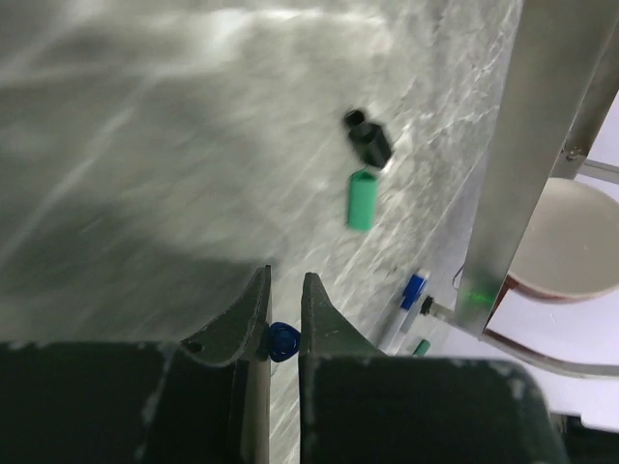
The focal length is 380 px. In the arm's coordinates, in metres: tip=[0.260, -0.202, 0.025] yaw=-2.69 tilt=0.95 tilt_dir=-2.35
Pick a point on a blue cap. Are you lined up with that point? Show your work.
Blue cap: pixel (282, 340)
Where the gripper would land if it went straight down: (264, 264)
Offset right in the image ≈ -0.027 m (as if seen from straight overhead; perspective puts the point's pixel right of the landing spot)
Offset up in the image ≈ 0.002 m
Image right, in the arm's axes = (cos(yaw), sin(yaw)) = (cos(-2.69), sin(-2.69)) = (-0.900, -0.436)
Image up, in the arm's axes = (-sin(yaw), cos(yaw)) = (0.436, -0.900)
Move = offset right × image right + offset up × image up = -0.027 × (-0.900, -0.436) + 0.002 × (0.436, -0.900) = (0.025, 0.010) m
New position = tip + move = (0.260, -0.202) + (0.025, 0.010) = (0.285, -0.192) m
Length of the move = √(0.025² + 0.010²) = 0.027 m
Lined up (within 0.02 m)? 0.027 ≥ 0.02, so no
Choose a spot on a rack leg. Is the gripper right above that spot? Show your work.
Rack leg: pixel (527, 145)
Where the gripper would land if it went straight down: (264, 264)
Offset right in the image ≈ 0.108 m
Offset up in the image ≈ 0.035 m
Image right, in the arm's axes = (cos(yaw), sin(yaw)) = (cos(-2.69), sin(-2.69)) = (-0.900, -0.436)
Image up, in the arm's axes = (-sin(yaw), cos(yaw)) = (0.436, -0.900)
Move = offset right × image right + offset up × image up = 0.108 × (-0.900, -0.436) + 0.035 × (0.436, -0.900) = (-0.082, -0.079) m
New position = tip + move = (0.260, -0.202) + (-0.082, -0.079) = (0.178, -0.281) m
Length of the move = √((-0.082)² + (-0.079)²) = 0.114 m
Lined up (within 0.02 m)? 0.114 ≥ 0.02, so no
